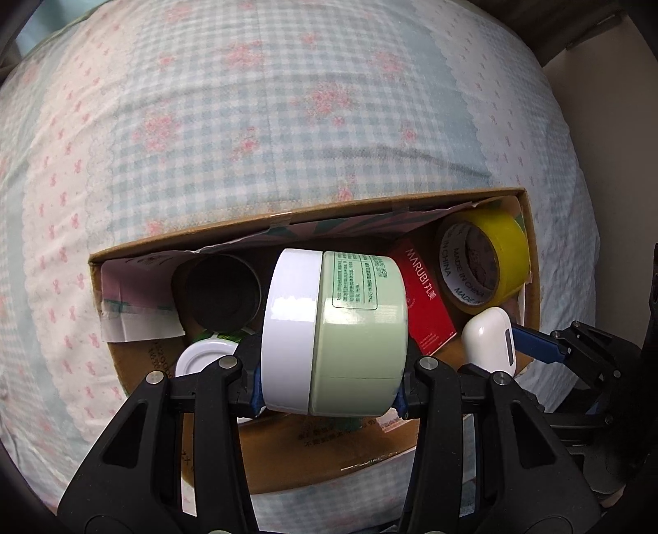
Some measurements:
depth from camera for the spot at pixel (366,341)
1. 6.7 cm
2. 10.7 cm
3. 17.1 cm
1
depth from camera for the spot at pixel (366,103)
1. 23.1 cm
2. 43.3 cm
1
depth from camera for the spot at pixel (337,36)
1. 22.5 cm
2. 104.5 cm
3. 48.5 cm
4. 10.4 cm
1
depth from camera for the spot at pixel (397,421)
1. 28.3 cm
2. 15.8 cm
2
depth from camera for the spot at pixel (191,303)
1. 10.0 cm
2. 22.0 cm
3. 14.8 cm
3
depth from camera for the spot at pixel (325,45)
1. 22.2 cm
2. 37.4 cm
1
